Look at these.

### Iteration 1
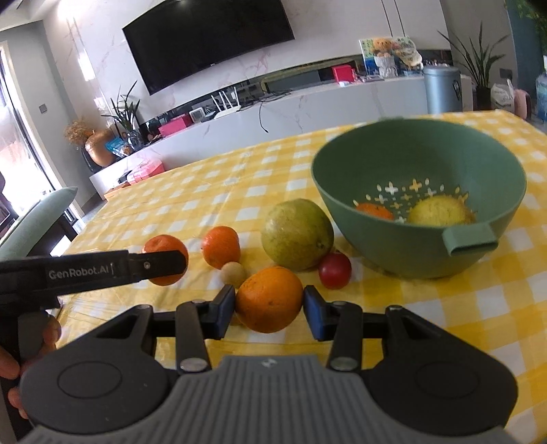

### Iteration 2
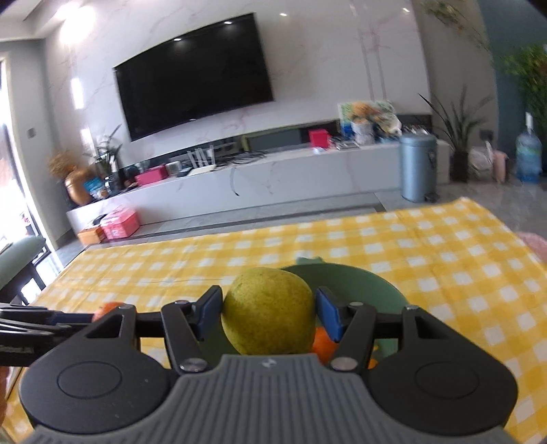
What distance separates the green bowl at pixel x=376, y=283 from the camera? About 24.2 centimeters.
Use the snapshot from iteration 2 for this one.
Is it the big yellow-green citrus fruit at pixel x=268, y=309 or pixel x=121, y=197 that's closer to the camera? The big yellow-green citrus fruit at pixel x=268, y=309.
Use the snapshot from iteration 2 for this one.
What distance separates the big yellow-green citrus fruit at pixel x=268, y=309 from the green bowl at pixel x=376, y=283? About 16.5 centimeters.
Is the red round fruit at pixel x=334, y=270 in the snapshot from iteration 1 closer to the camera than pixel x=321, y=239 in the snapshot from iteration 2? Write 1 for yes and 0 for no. 1
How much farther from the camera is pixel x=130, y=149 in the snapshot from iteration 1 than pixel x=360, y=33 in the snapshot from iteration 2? 66.0 centimeters.
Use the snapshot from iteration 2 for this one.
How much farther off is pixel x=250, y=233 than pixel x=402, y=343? About 50.0 centimeters.
